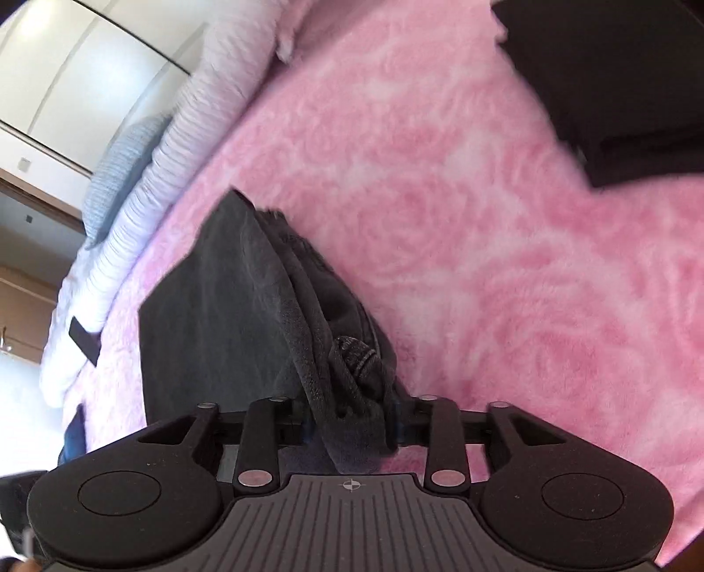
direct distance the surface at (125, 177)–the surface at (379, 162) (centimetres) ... 64.6
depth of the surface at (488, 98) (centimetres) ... 23.7
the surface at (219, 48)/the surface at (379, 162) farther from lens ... surface at (219, 48)
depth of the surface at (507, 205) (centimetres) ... 20.1
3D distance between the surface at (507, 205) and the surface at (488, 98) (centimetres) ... 13.1
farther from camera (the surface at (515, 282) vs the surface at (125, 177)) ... surface at (125, 177)
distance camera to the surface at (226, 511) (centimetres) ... 4.6
